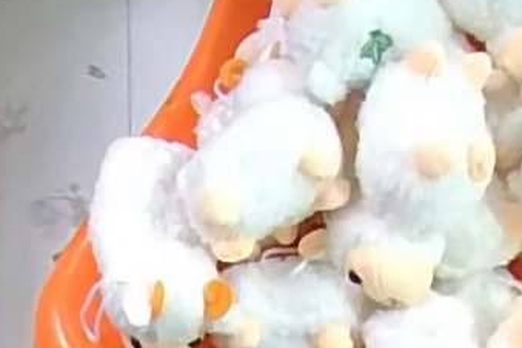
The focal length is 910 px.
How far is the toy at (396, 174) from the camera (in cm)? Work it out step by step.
Edge pixels: (480, 52), (373, 301)
Actual span ≈ 13.9 cm
Apparent span = √((480 - 373)² + (301 - 52)²) = 271 px
Depth = focal length × actual span / apparent span = 910 × 13.9 / 271 = 46.7 cm
